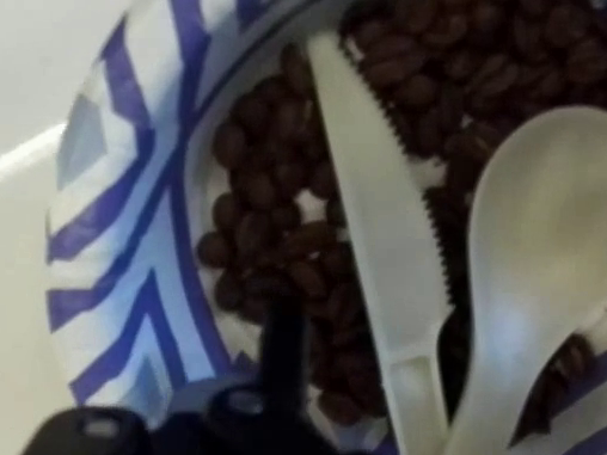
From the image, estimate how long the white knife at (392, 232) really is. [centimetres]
It measures roughly 7.9 centimetres.

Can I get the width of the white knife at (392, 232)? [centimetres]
About 1.6 centimetres.

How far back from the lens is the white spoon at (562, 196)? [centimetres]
Approximately 17.5 centimetres.

